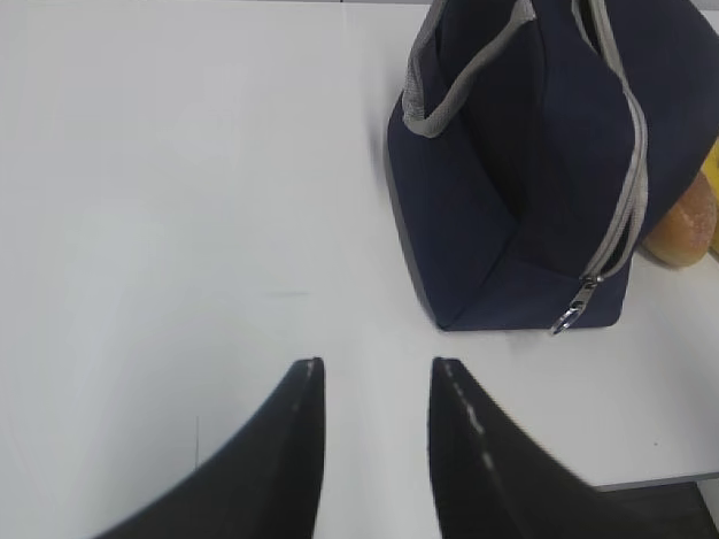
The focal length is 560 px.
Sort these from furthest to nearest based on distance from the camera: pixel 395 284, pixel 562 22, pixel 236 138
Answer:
pixel 236 138 → pixel 395 284 → pixel 562 22

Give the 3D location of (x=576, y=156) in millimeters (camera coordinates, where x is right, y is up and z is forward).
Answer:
(110, 57, 286)

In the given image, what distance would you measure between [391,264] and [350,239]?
1.55 inches

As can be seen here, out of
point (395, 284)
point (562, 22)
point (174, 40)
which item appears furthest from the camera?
point (174, 40)

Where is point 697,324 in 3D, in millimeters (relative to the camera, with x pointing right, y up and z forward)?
(258, -42, 437)

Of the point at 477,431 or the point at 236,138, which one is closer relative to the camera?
the point at 477,431

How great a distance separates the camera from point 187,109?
0.524m

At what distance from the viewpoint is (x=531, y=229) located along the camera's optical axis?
32.0 cm

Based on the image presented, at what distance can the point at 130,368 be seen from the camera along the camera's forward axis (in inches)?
14.63

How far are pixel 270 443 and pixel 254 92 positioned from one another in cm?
51.3

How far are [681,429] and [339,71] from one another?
43.8 cm

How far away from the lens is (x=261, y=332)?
39.6 cm

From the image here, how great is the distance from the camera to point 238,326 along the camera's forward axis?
397 mm

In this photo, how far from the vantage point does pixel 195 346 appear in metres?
0.385

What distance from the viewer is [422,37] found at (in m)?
0.394

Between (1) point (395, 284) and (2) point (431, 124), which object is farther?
(1) point (395, 284)

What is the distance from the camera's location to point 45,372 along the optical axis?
36.4cm

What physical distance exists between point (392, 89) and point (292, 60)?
4.32 inches

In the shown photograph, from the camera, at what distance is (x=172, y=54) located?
0.571 m

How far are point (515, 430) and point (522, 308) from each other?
296 millimetres

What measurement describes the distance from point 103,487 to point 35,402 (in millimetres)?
73

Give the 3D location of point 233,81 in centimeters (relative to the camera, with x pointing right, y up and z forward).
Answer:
(-12.5, 18.7, 55.5)
